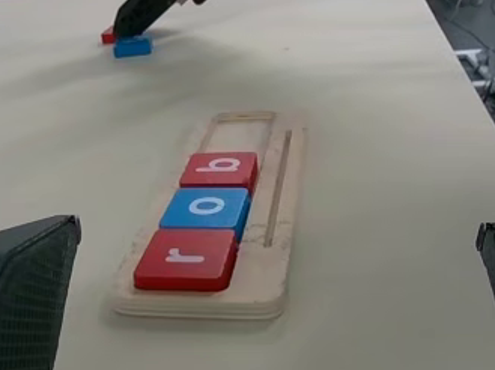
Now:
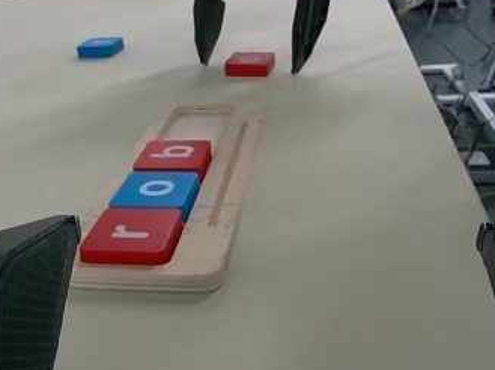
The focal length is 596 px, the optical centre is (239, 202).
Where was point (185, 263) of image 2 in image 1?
[244, 289]
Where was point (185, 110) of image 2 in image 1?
[225, 117]
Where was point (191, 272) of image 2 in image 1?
[251, 299]
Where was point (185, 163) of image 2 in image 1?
[233, 177]
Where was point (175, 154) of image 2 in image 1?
[221, 167]
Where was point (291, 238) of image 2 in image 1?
[349, 257]
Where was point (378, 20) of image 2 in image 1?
[414, 14]
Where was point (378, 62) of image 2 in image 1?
[419, 60]
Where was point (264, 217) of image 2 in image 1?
[318, 234]
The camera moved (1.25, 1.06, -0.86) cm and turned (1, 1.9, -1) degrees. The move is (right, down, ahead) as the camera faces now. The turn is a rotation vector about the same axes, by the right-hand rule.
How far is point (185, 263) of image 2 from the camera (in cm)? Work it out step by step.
Match in image 1: (244, 289)
Lens distortion: small
Corrected for the turn = (244, 289) rotated by (-1, -1.9, 1) degrees = (223, 300)
Parallax in x = 223 - 185 = 38 px
Pixels from centre = 223 - 239 = -16 px
Depth = (focal length * move right - pixels from centre * move ahead) / parallax = (596 * 1.25 - (-16) * (-0.86)) / 38 = (745 - 13.76) / 38 = 731.24 / 38 = 19.2 cm
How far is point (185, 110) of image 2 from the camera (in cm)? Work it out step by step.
Match in image 1: (225, 117)
Lens distortion: small
Corrected for the turn = (225, 117) rotated by (-1, -1.9, 1) degrees = (207, 127)
Parallax in x = 207 - 185 = 22 px
Pixels from centre = 207 - 239 = -32 px
Depth = (focal length * move right - pixels from centre * move ahead) / parallax = (596 * 1.25 - (-32) * (-0.86)) / 22 = (745 - 27.52) / 22 = 717.48 / 22 = 32.6 cm
